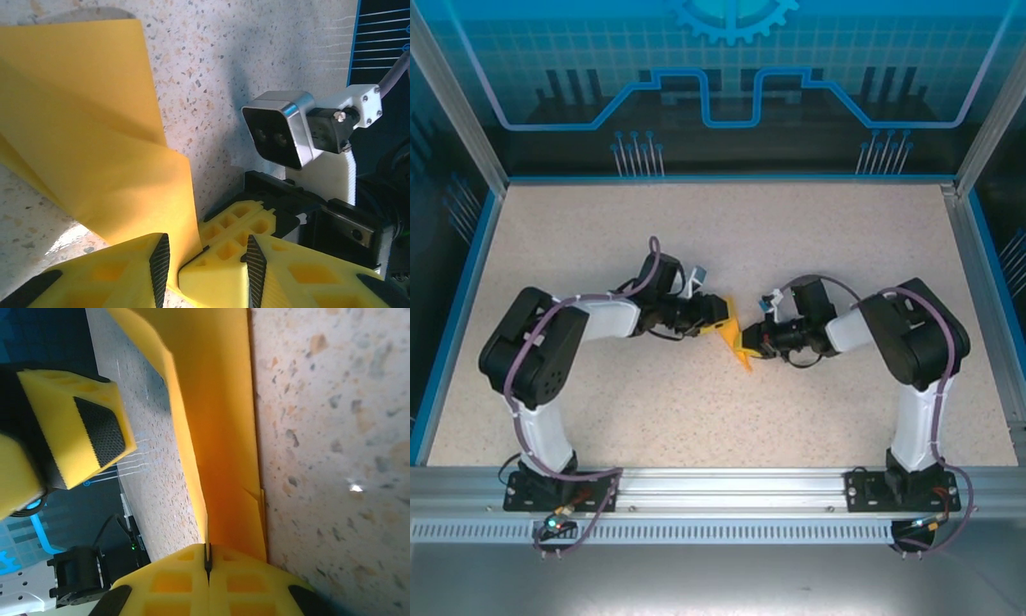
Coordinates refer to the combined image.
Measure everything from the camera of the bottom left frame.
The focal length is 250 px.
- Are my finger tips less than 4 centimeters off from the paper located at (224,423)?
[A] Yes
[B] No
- [B] No
